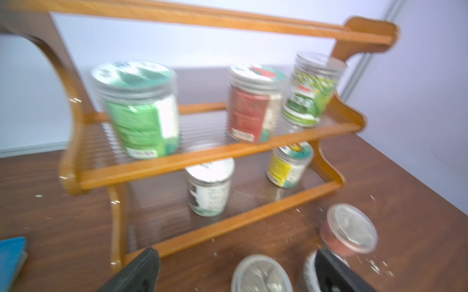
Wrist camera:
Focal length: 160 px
**Question:** Which side of the fingers is the green-lidded jar at (135, 87) on, and how far over? Roughly is fine. Use a full sentence.
**Answer:** Measured sideways from the fingers, the position of the green-lidded jar at (135, 87) is 4 inches to the left.

**Question:** Is my end effector aligned on the white-lidded jar at (208, 177) inside 1 inch?
**Answer:** Nope

**Question:** Which side of the fingers is the tomato jar at (256, 81) on, and how far over? Roughly is fine. Use a full sentence.
**Answer:** Taken left-right from the claw, the tomato jar at (256, 81) is located 1 inch to the right.

**Question:** What forward distance along the approach axis separates the fingertips from the tomato jar at (256, 81)? Roughly is fine. Use a full sentence.
**Answer:** Counting only the direction the gripper points, the tomato jar at (256, 81) is ahead of the jaw tips by 6 inches.

**Question:** The green-lidded jar at (135, 87) is how far from the camera? Roughly is fine. Use a full sentence.
**Answer:** The distance between the lens and the green-lidded jar at (135, 87) is 6 inches.

